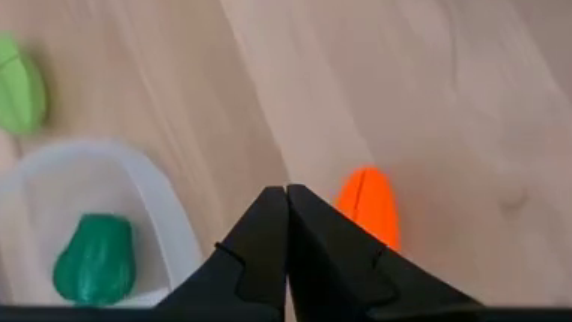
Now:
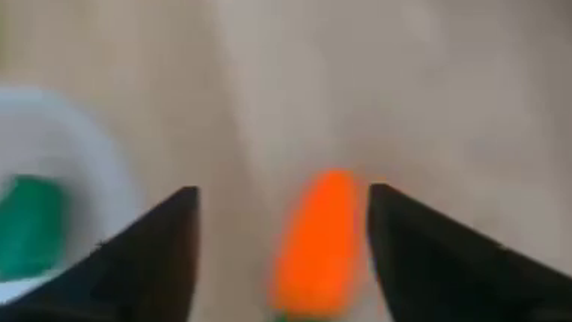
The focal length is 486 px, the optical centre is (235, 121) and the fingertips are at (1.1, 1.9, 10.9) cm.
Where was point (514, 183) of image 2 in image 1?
[546, 158]
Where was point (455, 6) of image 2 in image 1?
[453, 2]
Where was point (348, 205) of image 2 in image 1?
[387, 196]
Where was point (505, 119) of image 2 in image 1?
[524, 97]
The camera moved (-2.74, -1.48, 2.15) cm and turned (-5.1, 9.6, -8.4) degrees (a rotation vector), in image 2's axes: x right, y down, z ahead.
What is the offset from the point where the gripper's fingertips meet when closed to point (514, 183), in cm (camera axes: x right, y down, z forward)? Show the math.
In image 1: (546, 158)
Lens distortion: small
With the camera's turn undone = (546, 158) rotated by (5.1, -9.6, 8.4) degrees = (435, 149)
Disparity in x = 435 - 514 = -79 px
Pixels from centre = 435 - 235 = 200 px
Depth = (focal length · move right - pixels from centre · move ahead) / disparity = (486 · (-2.74) - 200 · 2.15) / (-79) = (-1331.64 - 430) / (-79) = -1761.64 / (-79) = 22.3 cm
Right of the camera = (x - centre x) · depth / focal length = (514 - 235) · 22.3 / 486 = 12.8 cm
Down from the camera = (y - centre y) · depth / focal length = (183 - 121) · 22.3 / 486 = 2.8 cm
Offset = (right, down, depth) - fingertips = (12.8, 2.8, 22.3) - (1.1, 1.9, 10.9) = (11.7, 0.9, 11.4) cm
Between the fingers? no
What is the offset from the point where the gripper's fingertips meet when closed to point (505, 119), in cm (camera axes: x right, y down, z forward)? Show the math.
In image 1: (524, 97)
Lens distortion: small
With the camera's turn undone = (524, 97) rotated by (5.1, -9.6, 8.4) degrees = (427, 91)
Disparity in x = 427 - 505 = -78 px
Pixels from centre = 427 - 235 = 192 px
Depth = (focal length · move right - pixels from centre · move ahead) / disparity = (486 · (-2.74) - 192 · 2.15) / (-78) = (-1331.64 - 412.8) / (-78) = -1744.44 / (-78) = 22.4 cm
Right of the camera = (x - centre x) · depth / focal length = (505 - 235) · 22.4 / 486 = 12.4 cm
Down from the camera = (y - centre y) · depth / focal length = (119 - 121) · 22.4 / 486 = -0.1 cm
Offset = (right, down, depth) - fingertips = (12.4, -0.1, 22.4) - (1.1, 1.9, 10.9) = (11.3, -2.0, 11.5) cm
Between the fingers? no
